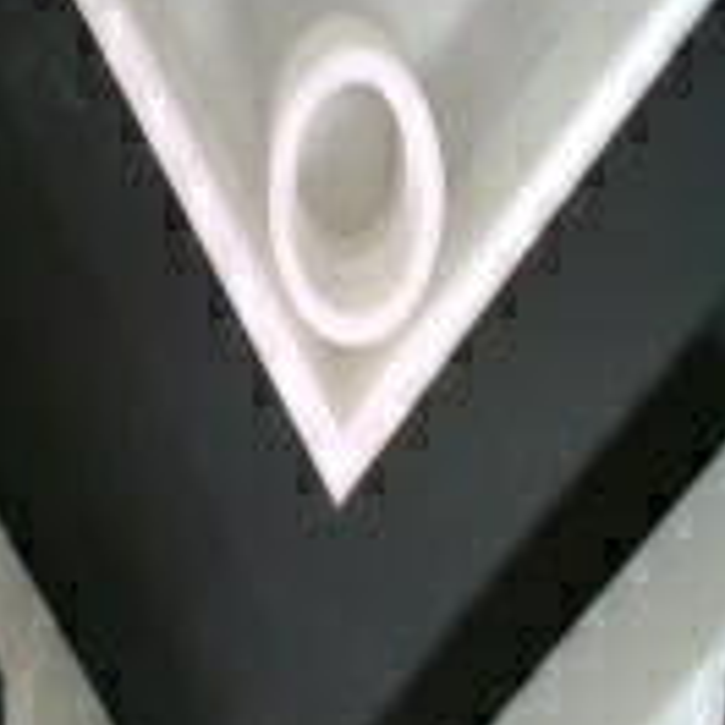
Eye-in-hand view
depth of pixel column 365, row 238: 187 mm
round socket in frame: True
